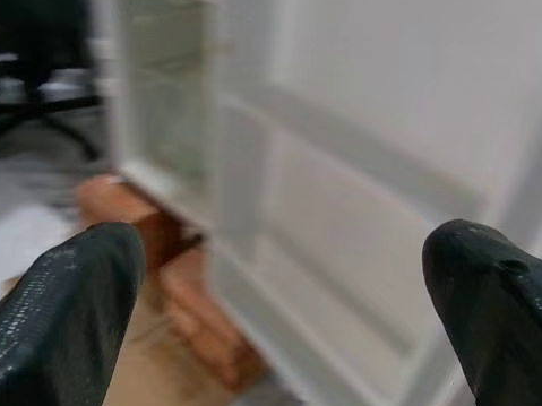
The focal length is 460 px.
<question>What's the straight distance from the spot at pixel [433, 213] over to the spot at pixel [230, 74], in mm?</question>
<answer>290</answer>
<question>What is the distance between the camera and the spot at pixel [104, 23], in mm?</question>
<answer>881</answer>
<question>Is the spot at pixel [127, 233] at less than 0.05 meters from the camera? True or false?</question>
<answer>False.</answer>
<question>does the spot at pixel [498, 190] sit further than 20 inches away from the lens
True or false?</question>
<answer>False.</answer>
